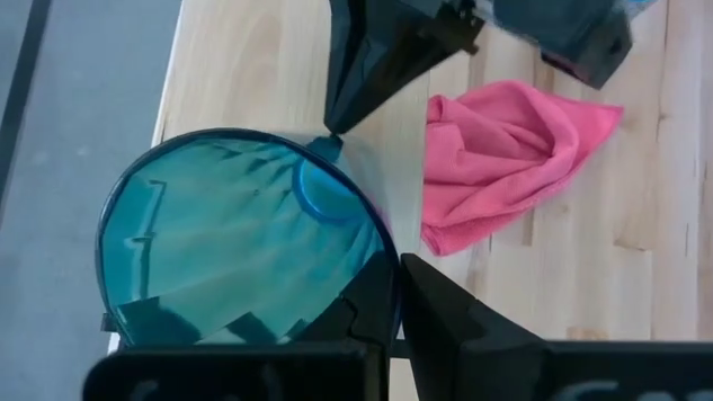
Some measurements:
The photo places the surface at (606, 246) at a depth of 0.393 m.
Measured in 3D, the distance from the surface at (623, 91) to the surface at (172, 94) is 0.471 m.
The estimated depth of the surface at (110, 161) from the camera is 1.349 m.
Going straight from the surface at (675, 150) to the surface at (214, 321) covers 0.504 m.
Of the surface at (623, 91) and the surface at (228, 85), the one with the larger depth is the surface at (623, 91).
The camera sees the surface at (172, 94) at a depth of 0.279 m.
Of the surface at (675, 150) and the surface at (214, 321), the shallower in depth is the surface at (214, 321).
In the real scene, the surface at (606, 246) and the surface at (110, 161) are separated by 1.532 m, point to point.
